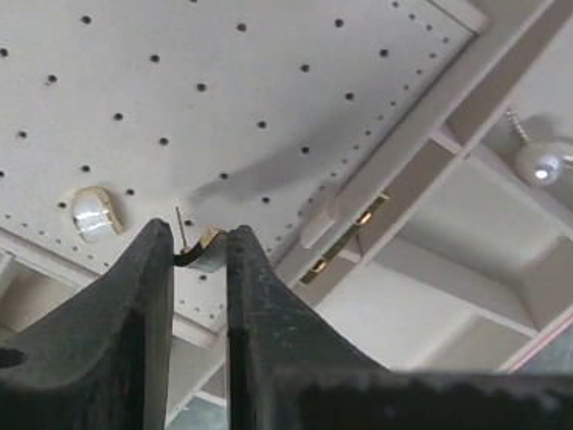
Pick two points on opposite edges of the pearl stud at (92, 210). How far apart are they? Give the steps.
Physical size ≈ 1.3 cm
Edge pixels: (85, 187), (102, 237)
Size in the image = √((102 − 85)² + (237 − 187)²) = 53 px
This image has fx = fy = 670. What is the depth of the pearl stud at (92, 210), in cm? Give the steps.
Distance from the camera = focal length × physical size / size in the image = 670 × 1.3 / 53 = 16.4 cm
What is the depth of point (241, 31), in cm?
14.1
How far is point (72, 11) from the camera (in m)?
0.140
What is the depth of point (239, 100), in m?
0.149
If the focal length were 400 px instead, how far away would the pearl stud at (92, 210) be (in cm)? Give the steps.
Distance from the camera = focal length × physical size / size in the image = 400 × 1.3 / 53 = 9.8 cm
